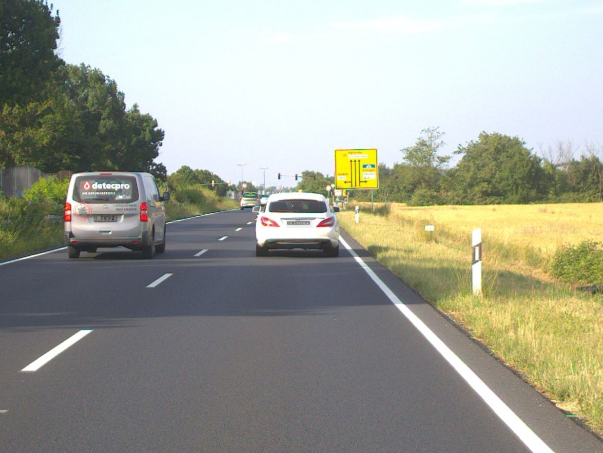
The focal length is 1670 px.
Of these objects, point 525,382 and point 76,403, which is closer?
point 76,403

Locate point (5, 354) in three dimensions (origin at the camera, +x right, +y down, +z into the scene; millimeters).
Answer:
(-2747, 1179, 15526)

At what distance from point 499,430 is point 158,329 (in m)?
8.02

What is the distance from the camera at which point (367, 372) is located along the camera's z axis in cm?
1410

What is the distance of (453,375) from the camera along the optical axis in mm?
13919

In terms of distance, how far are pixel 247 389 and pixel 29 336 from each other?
4991 mm

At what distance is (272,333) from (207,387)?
4.80m

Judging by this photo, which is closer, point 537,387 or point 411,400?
point 411,400

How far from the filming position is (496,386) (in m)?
13.0

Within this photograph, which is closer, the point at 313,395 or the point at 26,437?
the point at 26,437

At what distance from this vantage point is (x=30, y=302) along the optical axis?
2258cm

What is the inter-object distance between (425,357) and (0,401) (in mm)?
4689

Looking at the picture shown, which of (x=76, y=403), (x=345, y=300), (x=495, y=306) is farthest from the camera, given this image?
(x=345, y=300)

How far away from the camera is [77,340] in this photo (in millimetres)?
16577

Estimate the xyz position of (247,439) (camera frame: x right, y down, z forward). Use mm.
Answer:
(-335, 1316, 10439)

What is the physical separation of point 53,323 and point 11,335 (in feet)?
4.50

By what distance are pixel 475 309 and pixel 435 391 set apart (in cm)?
854

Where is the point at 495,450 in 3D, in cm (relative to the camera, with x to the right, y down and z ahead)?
(114, 131, 985)

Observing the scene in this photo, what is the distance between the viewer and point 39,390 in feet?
42.0

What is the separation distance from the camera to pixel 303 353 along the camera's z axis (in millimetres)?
15665

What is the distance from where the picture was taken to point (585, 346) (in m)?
16.0

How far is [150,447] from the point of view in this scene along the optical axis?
10021 millimetres

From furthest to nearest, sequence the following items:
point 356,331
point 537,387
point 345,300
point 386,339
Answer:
point 345,300 > point 356,331 > point 386,339 > point 537,387
